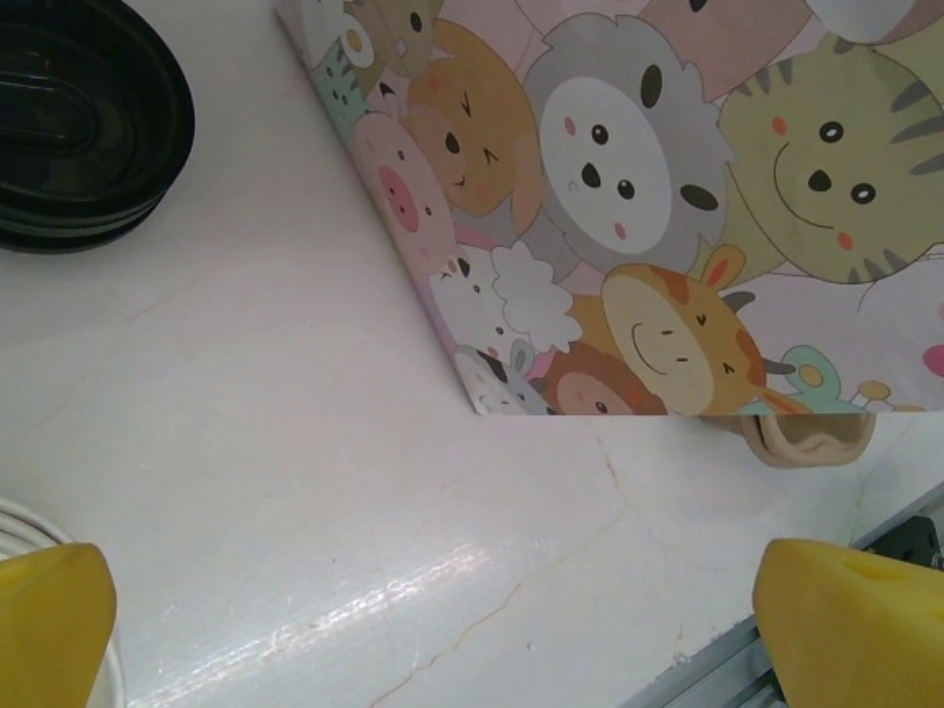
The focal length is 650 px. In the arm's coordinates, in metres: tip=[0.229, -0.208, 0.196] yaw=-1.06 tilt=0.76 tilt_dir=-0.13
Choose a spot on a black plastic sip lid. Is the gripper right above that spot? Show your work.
Black plastic sip lid: pixel (48, 115)
Spot straight below the gripper: (204, 484)
Gap right in the image ≈ -0.060 m
Gap up in the image ≈ 0.124 m
Image right, in the arm's axes = (cos(yaw), sin(yaw)) = (cos(-1.06), sin(-1.06)) = (0.489, -0.872)
Image up, in the arm's axes = (-sin(yaw), cos(yaw)) = (0.872, 0.489)
Move = gap right * image right + gap up * image up = -0.060 * (0.489, -0.872) + 0.124 * (0.872, 0.489) = (0.079, 0.113) m
New position = tip + move = (0.229, -0.208) + (0.079, 0.113) = (0.308, -0.095) m
Distance to move = sqrt(0.079^2 + 0.113^2) = 0.138 m
Lined up (within 0.02 m)? 0.138 >= 0.02, so no
